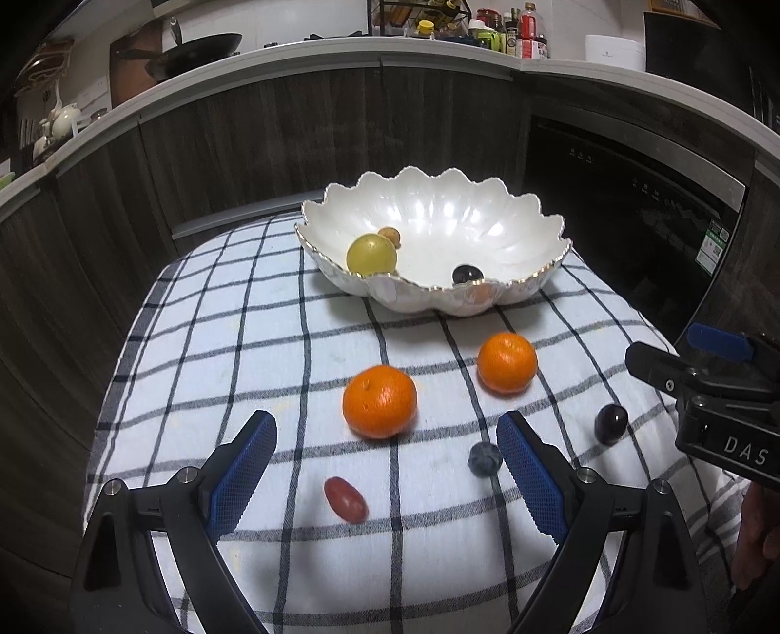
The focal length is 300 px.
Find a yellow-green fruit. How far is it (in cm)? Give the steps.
Location: (371, 254)
Opposite edges: (346, 254), (396, 254)
Span in the image = 396 - 346 = 50 px
Actual span ≈ 4.6 cm
Depth = focal length * actual span / span in the image = 300 * 4.6 / 50 = 27.6 cm
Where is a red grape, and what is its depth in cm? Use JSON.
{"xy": [346, 498], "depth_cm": 14.3}
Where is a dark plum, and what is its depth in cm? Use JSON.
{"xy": [611, 423], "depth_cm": 15.5}
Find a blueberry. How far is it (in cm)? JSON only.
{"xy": [484, 460], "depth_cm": 15.7}
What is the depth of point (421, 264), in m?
0.318
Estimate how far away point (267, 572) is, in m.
0.117
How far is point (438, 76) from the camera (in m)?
0.513
